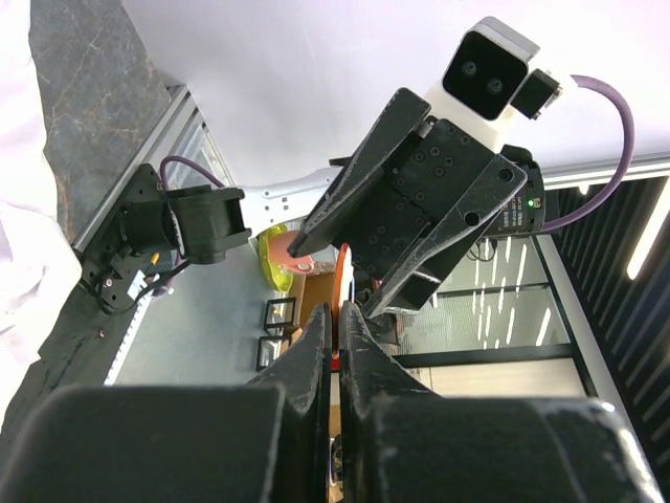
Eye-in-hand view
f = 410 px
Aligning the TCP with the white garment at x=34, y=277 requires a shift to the left.
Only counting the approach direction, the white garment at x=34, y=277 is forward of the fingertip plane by 13.6 cm.
